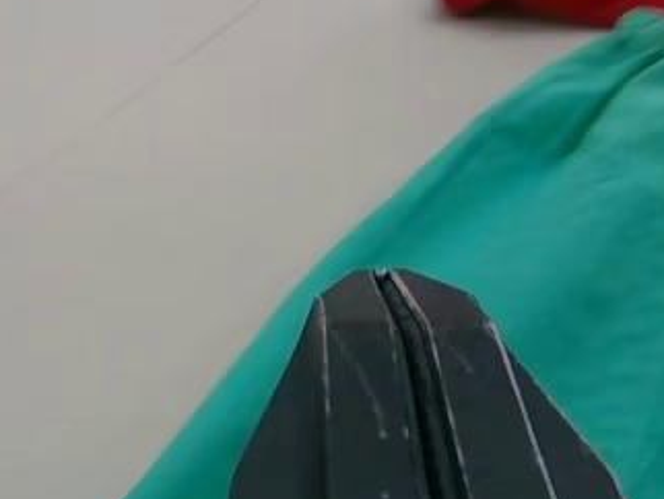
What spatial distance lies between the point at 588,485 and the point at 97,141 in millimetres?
307

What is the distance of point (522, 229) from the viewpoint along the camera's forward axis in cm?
20.4

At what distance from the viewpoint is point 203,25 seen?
444 mm

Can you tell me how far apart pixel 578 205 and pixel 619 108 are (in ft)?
0.218

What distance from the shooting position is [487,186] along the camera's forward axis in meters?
0.231

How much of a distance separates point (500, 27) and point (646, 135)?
0.548 ft

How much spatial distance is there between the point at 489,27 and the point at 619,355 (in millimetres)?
261

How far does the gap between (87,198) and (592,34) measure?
237 millimetres

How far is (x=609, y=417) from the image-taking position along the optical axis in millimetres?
158

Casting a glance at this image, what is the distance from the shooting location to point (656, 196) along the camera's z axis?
22.1 centimetres

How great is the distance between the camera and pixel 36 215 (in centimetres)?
29.4

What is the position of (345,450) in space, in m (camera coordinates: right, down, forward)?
(0.001, 0.016, 0.064)

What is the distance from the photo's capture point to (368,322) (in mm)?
77

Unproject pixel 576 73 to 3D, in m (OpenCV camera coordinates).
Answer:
(0.087, -0.063, 0.291)

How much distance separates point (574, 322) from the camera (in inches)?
6.96

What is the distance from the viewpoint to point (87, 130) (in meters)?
0.349

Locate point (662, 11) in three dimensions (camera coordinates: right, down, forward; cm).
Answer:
(13.7, -9.9, 33.8)
